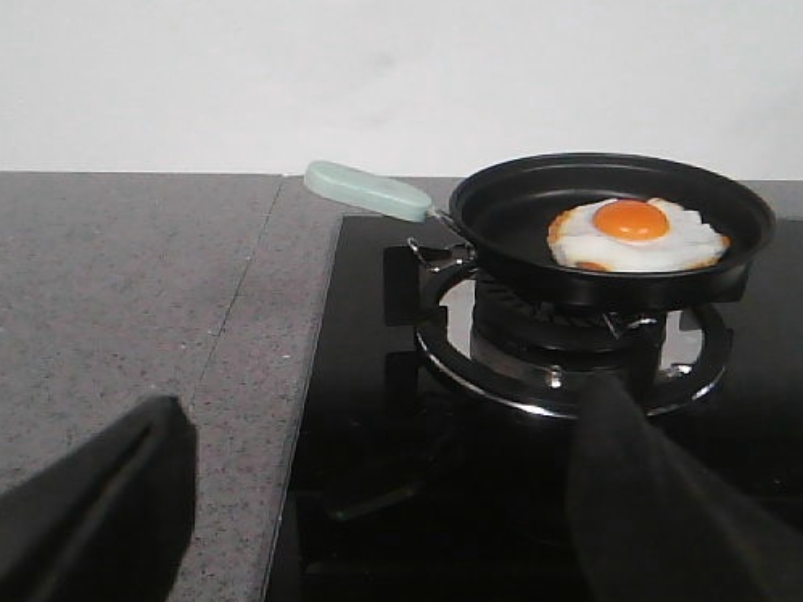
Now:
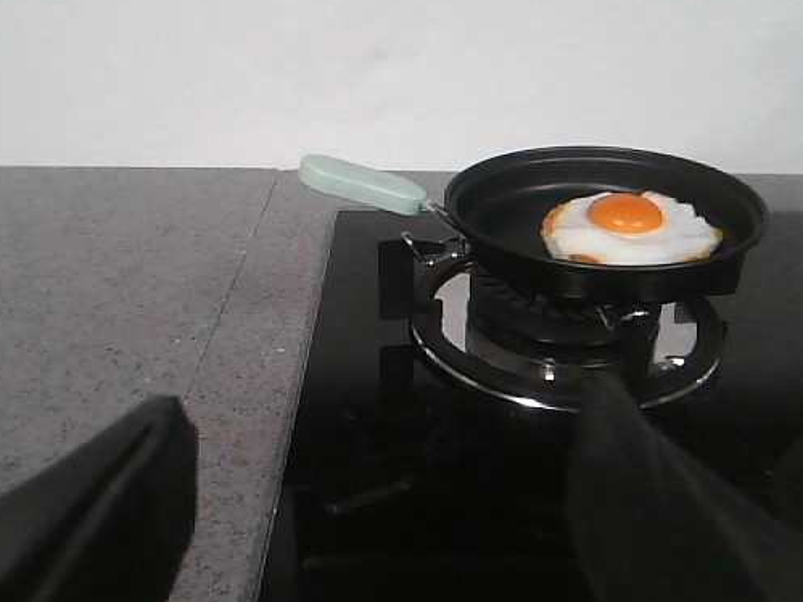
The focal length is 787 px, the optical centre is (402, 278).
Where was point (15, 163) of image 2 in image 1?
[20, 169]
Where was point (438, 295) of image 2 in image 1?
[443, 301]
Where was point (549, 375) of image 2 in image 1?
[555, 382]
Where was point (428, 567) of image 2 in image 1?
[434, 575]
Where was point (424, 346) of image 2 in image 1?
[428, 353]
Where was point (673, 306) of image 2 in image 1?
[679, 314]
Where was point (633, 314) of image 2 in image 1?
[639, 322]
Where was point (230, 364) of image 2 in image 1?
[235, 370]
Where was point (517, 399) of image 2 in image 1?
[522, 407]
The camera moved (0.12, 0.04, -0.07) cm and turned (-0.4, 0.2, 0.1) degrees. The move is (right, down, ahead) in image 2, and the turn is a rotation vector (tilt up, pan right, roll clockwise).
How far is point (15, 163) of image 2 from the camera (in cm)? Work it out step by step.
Same point in image 1: (20, 169)
Lens distortion: small
Corrected for the turn = (20, 169) rotated by (0.4, -0.2, -0.1) degrees = (16, 164)
Shift in x = 16 - 15 = 1 px, too small to triangulate
Depth by eye ~ 72.2 cm
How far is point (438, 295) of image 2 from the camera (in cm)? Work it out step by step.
Same point in image 1: (443, 301)
Lens distortion: small
Corrected for the turn = (443, 301) rotated by (0.4, -0.2, -0.1) degrees = (440, 295)
Shift in x = 440 - 438 = 2 px, too small to triangulate
Depth by eye ~ 48.4 cm
